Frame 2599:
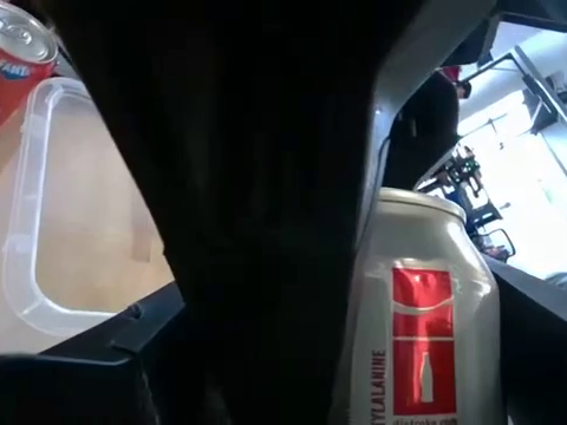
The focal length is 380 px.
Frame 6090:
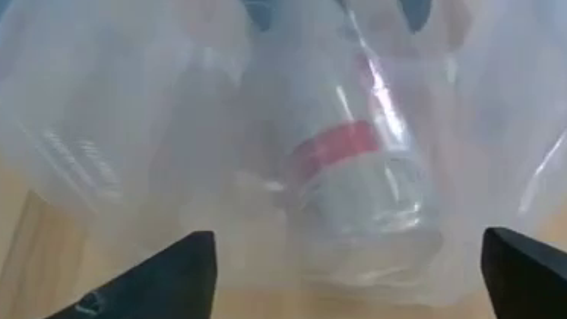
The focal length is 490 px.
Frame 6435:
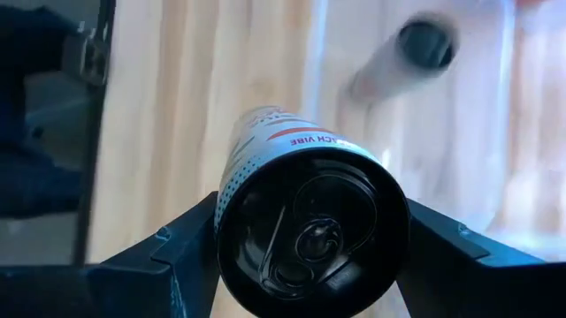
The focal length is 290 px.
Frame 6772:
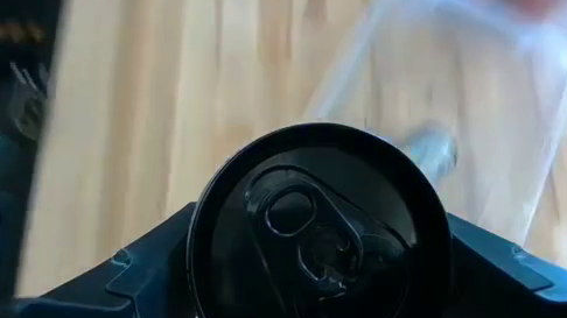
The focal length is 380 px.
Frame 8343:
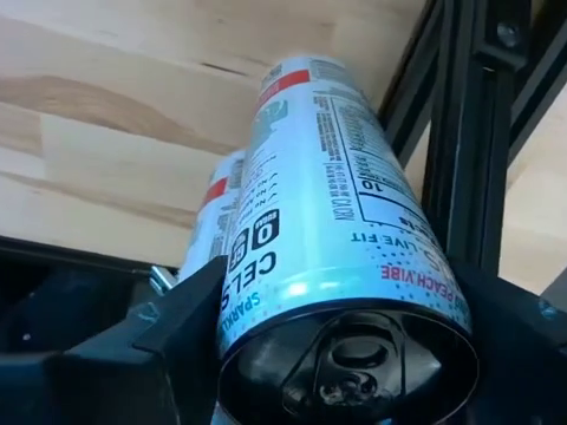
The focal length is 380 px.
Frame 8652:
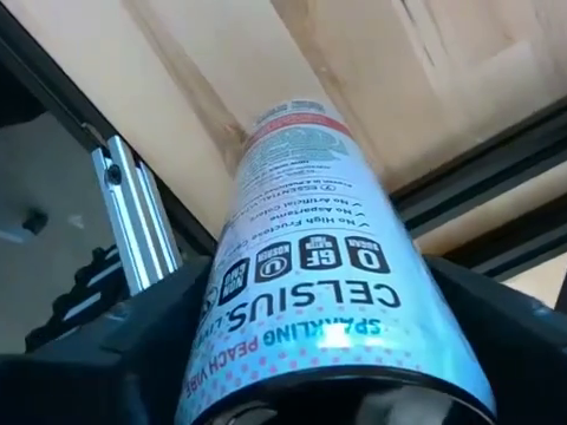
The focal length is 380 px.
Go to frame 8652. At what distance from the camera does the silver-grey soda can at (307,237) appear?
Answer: 7.9 cm
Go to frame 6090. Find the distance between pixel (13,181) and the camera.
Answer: 25.3 cm
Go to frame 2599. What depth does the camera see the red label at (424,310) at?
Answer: 7.1 cm
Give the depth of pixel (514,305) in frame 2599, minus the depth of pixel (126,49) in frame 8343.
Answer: -11.1 cm
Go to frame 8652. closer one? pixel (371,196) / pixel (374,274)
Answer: pixel (374,274)
